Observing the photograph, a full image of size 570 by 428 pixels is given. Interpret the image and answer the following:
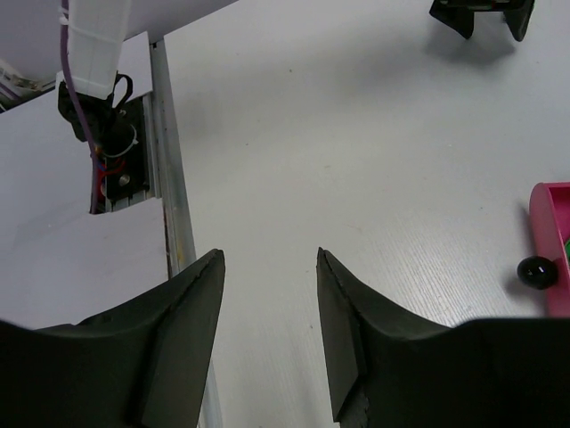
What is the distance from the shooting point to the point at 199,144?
546 millimetres

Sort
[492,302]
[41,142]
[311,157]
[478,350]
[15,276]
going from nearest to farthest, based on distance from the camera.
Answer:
[478,350], [492,302], [311,157], [15,276], [41,142]

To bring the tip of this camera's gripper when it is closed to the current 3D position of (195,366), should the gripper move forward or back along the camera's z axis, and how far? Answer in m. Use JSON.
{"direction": "back", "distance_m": 0.046}

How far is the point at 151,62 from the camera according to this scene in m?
0.681

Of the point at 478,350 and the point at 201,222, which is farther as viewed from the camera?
the point at 201,222

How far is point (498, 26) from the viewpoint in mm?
484

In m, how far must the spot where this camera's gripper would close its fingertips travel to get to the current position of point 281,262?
0.276

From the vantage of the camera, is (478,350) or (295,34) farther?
(295,34)

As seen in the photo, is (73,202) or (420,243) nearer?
(420,243)

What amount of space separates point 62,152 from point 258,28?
42.0cm

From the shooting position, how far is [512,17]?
0.397 meters

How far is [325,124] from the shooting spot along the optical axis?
49.4 centimetres

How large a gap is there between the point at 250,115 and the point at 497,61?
0.350 meters

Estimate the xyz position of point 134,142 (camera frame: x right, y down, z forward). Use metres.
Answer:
(-0.243, -0.124, 0.557)

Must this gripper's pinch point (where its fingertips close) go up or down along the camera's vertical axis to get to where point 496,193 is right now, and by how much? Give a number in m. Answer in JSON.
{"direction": "up", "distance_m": 0.046}

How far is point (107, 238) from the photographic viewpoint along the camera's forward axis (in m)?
0.509

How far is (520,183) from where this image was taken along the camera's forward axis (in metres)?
0.384

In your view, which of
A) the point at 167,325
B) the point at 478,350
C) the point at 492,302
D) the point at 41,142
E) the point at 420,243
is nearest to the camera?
the point at 478,350

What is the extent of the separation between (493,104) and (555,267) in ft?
0.751

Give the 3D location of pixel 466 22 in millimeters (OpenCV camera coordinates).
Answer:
(245, -266, 466)

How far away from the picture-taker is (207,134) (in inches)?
21.68

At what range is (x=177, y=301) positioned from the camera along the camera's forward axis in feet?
0.295

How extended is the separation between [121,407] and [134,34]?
83.9 cm

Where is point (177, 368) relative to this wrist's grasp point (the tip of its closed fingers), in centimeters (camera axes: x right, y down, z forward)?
(-2.1, 2.1, -6.3)

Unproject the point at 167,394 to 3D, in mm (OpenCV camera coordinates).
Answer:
(-27, 40, 79)

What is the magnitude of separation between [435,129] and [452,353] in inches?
18.02

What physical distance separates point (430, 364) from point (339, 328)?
49 mm
